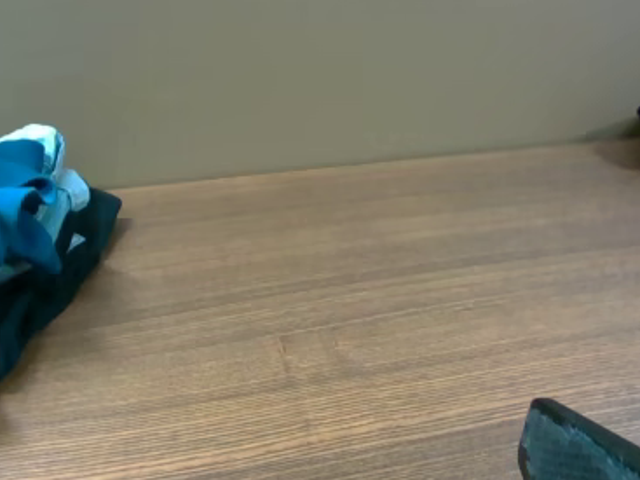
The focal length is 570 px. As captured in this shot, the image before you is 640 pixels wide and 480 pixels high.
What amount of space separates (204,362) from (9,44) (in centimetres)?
36.4

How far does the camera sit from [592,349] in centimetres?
40.0

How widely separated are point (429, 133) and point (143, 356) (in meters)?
0.446

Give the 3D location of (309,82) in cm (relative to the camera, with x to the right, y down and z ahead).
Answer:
(-1.3, -16.8, 60.5)

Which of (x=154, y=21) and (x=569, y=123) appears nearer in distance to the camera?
(x=154, y=21)

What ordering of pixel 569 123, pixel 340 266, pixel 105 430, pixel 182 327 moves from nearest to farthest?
pixel 105 430, pixel 182 327, pixel 340 266, pixel 569 123

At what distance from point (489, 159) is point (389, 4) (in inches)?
8.71

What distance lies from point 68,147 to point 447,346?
0.420 m

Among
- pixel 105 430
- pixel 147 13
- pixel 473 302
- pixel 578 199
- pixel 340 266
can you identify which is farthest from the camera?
pixel 578 199

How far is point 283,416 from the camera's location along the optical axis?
0.335m

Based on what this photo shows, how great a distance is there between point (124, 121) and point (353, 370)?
0.362 meters

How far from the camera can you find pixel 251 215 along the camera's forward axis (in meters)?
0.552

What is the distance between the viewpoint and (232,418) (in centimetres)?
33.1

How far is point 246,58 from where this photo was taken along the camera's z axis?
22.47 inches

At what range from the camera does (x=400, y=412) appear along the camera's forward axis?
34.2 centimetres

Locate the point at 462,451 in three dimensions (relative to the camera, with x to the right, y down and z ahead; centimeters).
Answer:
(7.7, 11.5, 32.1)

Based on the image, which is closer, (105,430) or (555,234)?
(105,430)

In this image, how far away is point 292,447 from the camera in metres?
0.315

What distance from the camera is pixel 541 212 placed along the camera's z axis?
0.578 metres

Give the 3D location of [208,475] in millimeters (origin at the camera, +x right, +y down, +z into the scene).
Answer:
(-59, 124, 295)

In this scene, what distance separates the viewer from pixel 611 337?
1.354 ft

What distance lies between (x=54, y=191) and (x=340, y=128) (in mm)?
343

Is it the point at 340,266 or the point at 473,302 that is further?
the point at 340,266
